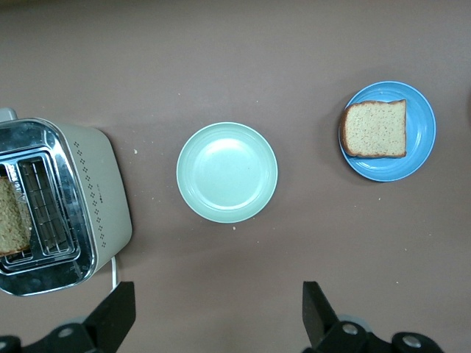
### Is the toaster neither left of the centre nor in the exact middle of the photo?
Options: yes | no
no

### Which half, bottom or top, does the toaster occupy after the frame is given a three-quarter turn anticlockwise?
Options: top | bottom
top

